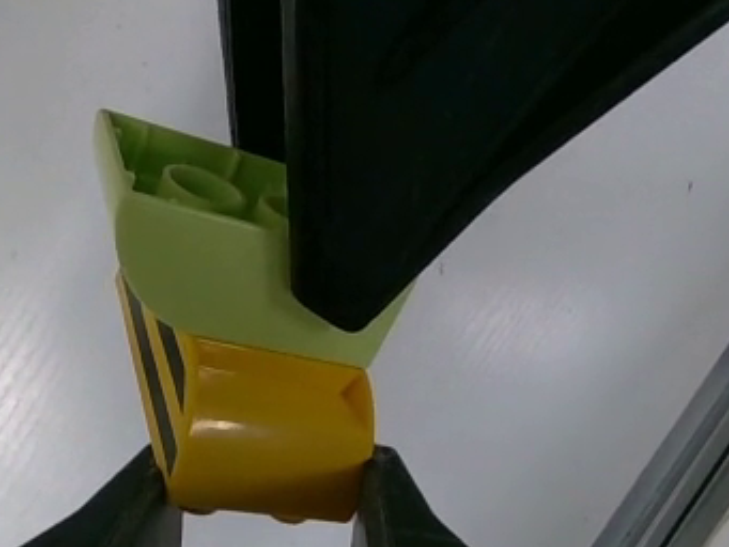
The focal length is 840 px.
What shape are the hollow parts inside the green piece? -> Round tubes
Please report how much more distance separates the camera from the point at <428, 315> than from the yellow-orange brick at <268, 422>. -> roughly 0.218 m
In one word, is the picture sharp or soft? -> Soft
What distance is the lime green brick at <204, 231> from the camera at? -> roughly 0.120 m
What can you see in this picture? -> Black gripper fingers and two toy-like plastic bricks, one lime green and one yellow-orange with dark stripes on its side, over a pale surface.
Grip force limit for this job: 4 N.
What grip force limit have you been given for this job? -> 4 N
